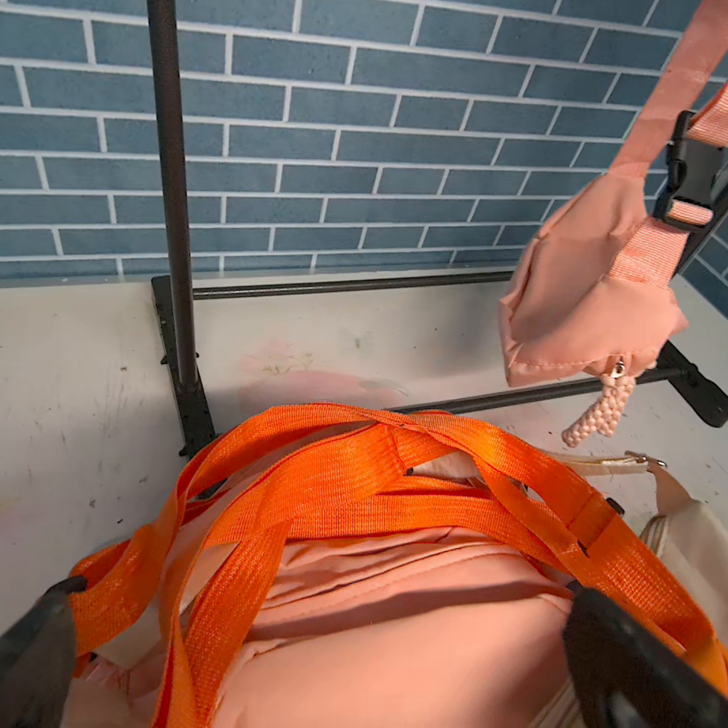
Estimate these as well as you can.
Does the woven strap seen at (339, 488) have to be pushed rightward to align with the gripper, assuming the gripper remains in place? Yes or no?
no
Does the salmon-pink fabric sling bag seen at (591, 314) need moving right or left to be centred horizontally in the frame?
left
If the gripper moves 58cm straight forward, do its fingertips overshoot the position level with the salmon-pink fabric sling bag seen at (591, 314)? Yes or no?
yes
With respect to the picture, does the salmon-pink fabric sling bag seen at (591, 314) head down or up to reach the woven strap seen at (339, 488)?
down
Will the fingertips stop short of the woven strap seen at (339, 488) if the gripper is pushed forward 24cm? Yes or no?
no
